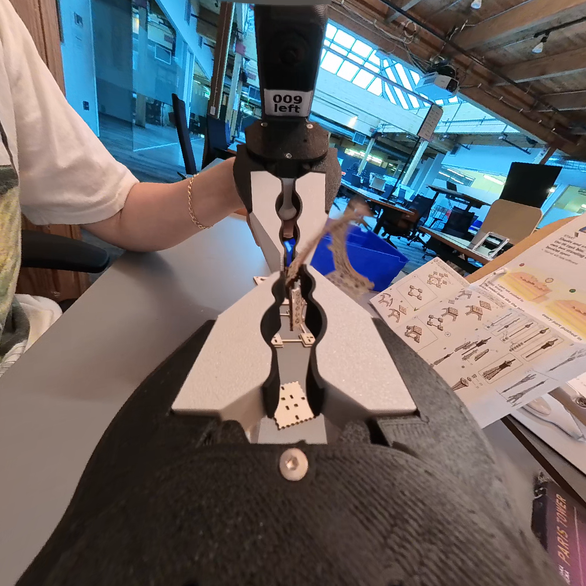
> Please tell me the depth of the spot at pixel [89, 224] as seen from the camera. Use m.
0.346m.
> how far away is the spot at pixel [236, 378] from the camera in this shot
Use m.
0.071m.
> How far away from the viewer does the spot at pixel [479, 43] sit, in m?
3.693m.
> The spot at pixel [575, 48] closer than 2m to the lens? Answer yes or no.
No.
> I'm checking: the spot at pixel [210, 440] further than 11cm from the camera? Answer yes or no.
No.
